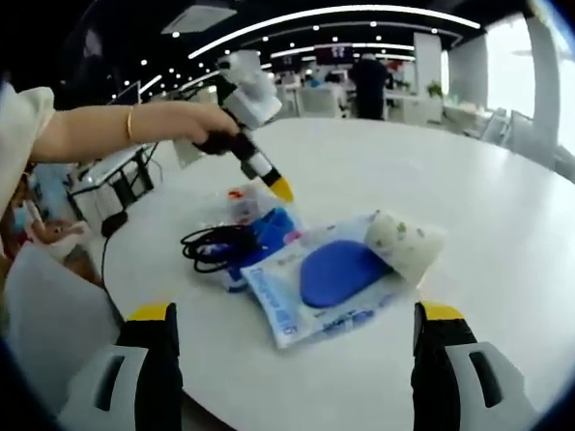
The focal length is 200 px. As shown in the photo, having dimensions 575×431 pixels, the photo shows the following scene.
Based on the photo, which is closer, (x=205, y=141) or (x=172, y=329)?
(x=172, y=329)

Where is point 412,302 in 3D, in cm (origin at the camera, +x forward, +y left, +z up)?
(18.1, -13.7, -9.7)

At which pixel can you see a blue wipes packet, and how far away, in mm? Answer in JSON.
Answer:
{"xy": [333, 273], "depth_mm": 220}

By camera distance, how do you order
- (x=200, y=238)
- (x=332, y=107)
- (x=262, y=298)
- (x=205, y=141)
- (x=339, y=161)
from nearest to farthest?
(x=262, y=298) < (x=205, y=141) < (x=200, y=238) < (x=339, y=161) < (x=332, y=107)

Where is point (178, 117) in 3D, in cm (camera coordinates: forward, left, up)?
(21.7, 14.2, 12.7)

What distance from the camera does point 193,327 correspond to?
196mm

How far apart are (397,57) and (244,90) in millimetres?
5641

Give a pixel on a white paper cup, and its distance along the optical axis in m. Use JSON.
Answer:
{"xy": [403, 242], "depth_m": 0.180}

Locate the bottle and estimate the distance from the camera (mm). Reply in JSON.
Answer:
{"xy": [238, 202], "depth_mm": 318}

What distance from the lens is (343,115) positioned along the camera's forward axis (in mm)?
2260

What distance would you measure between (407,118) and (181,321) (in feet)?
10.471

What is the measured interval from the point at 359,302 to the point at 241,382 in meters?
0.145

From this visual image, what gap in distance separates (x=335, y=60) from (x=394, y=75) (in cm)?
267.7

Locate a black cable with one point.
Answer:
(211, 245)

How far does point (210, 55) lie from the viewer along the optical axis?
146.47 inches

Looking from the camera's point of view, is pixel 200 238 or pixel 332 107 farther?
pixel 332 107

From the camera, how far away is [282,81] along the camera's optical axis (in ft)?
10.003

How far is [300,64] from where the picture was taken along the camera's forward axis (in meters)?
2.748

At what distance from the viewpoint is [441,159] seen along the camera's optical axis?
466 mm

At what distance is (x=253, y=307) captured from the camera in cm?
21.4

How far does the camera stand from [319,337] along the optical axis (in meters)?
0.175
